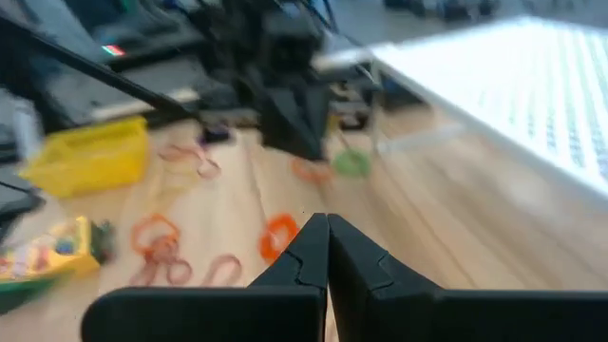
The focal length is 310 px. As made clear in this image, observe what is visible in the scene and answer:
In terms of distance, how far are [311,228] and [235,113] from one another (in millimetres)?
219

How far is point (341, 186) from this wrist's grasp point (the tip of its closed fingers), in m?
0.29

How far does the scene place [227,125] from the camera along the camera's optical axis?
29.7 cm

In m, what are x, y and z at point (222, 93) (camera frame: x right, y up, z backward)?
(-0.072, 0.072, -0.280)

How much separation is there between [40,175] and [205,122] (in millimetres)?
307

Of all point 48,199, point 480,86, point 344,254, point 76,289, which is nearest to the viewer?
point 344,254

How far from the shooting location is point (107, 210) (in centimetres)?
42.0

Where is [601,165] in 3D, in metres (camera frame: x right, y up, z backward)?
(0.165, 0.004, -0.167)

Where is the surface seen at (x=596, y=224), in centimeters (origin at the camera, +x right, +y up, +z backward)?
(28.7, -5.0, -29.7)

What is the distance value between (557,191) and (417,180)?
0.479 feet

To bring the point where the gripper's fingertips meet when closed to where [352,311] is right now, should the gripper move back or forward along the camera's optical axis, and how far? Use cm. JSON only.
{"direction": "back", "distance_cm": 3.9}

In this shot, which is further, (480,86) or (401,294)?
(480,86)

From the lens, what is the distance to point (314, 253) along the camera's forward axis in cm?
7.4

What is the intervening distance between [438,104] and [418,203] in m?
0.13

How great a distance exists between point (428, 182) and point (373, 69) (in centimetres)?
15.3

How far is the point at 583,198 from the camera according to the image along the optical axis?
0.16 m

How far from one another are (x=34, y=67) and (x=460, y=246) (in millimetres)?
685

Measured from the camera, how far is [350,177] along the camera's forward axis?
0.41 meters

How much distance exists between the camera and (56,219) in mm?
419

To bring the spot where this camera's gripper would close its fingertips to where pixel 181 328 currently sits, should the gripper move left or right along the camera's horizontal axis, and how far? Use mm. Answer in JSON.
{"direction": "left", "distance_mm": 24}

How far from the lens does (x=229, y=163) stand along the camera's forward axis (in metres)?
0.47

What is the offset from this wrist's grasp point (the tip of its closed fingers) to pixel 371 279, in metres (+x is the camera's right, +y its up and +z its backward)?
(0.004, -0.003, 0.047)

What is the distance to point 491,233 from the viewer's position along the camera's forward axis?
306 millimetres

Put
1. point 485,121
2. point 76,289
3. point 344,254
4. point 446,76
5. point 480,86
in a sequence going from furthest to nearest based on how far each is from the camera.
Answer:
point 76,289 → point 446,76 → point 480,86 → point 485,121 → point 344,254

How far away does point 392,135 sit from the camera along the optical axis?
1.547 feet

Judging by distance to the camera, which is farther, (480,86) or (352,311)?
(480,86)

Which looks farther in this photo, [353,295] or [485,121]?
[485,121]
